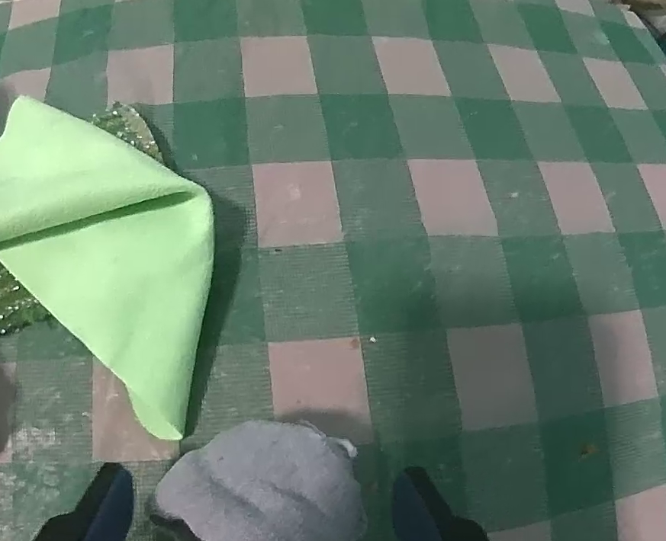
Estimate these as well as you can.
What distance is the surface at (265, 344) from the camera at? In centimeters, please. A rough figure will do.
Close to 15 cm.
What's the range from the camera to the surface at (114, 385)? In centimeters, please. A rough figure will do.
14 cm.
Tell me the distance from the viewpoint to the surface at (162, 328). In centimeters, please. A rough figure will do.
About 13 cm from the camera.
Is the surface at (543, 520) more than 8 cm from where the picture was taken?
Yes.
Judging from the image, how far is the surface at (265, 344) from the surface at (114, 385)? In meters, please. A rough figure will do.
Straight line: 0.05 m.
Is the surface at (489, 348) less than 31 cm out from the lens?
Yes.
